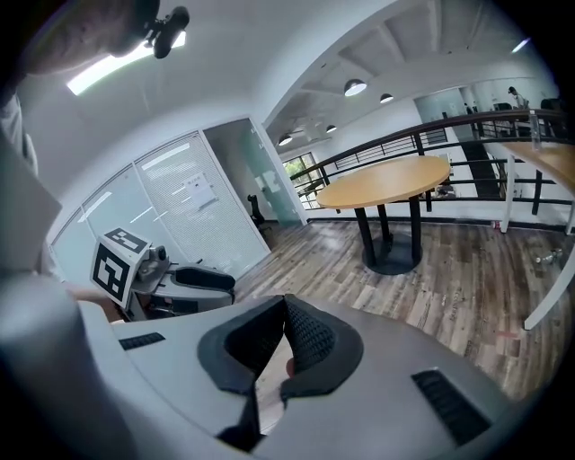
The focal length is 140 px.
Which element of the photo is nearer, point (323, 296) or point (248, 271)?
point (323, 296)

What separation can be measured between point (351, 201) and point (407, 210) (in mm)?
1327

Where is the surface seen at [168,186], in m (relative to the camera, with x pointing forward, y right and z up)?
(1.547, -1.685, 0.586)

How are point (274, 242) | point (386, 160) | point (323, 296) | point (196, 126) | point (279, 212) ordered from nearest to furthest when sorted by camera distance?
point (323, 296), point (386, 160), point (196, 126), point (274, 242), point (279, 212)

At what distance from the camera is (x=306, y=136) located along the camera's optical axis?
4950 mm

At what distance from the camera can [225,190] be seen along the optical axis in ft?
6.534

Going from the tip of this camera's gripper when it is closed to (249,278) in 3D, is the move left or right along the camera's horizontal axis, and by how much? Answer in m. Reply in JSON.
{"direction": "left", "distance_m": 0.555}

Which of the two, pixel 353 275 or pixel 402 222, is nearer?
pixel 353 275

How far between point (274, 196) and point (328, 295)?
92.62 inches

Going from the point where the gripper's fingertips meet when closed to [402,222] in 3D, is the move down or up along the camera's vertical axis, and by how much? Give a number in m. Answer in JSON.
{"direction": "up", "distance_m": 0.112}

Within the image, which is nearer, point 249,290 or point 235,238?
point 249,290

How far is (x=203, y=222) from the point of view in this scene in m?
1.828

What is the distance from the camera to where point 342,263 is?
1327 millimetres

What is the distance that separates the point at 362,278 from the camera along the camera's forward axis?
1.055 metres

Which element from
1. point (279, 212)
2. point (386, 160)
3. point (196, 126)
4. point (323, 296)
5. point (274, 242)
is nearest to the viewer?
point (323, 296)

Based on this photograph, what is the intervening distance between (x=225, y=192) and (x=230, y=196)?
101 millimetres

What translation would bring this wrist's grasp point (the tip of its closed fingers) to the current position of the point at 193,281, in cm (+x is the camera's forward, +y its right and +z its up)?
(8.2, -14.4, -3.6)

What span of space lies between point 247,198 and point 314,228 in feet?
6.419

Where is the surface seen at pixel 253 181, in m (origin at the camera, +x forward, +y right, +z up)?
(3.232, -0.801, 1.150)

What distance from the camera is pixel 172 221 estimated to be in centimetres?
158.8

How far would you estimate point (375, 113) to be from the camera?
4.416 metres

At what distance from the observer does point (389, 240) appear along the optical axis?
4.005ft

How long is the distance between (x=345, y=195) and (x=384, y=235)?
0.859 m

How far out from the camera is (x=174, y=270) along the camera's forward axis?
168mm

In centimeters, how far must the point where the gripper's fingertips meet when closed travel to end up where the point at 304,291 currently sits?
130.3

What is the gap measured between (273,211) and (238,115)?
7.228 feet

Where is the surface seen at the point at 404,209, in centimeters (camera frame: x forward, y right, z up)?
(137.9, 148.6, 21.9)
